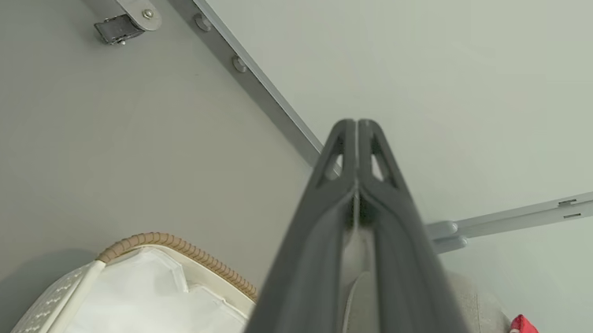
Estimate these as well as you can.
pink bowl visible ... No.
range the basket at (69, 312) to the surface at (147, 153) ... 0.31m.
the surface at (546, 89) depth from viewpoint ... 0.59m.
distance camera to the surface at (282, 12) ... 0.63m.
